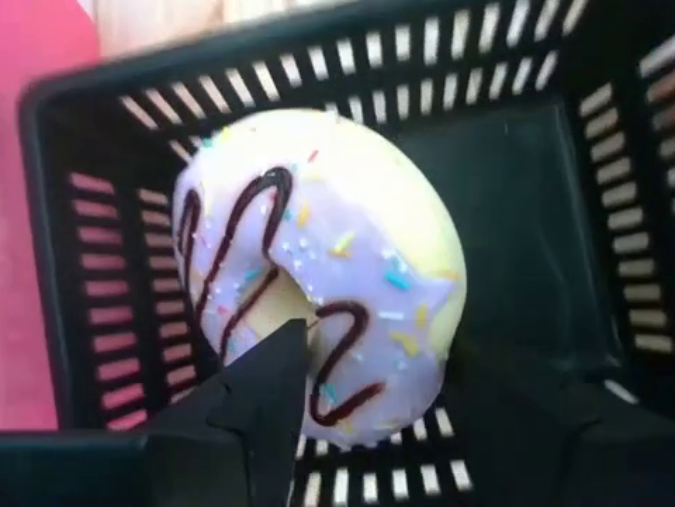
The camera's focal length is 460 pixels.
Q: The black basket at (672, 211) is how far from the camera?
a) 7.3 centimetres b) 11.1 centimetres
A: b
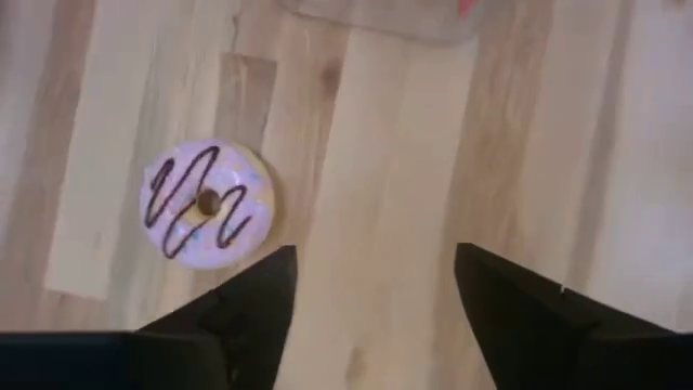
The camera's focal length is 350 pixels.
Q: The purple-iced donut at (209, 203) is how far from the camera?
a) 22.2 centimetres b) 13.6 centimetres
A: a
